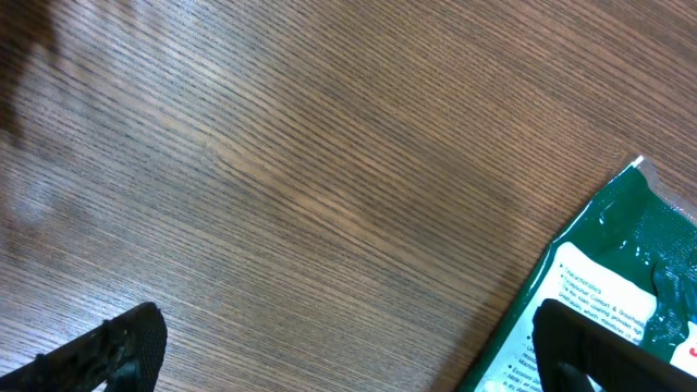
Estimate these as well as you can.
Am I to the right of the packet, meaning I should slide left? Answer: no
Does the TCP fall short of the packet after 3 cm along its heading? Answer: yes
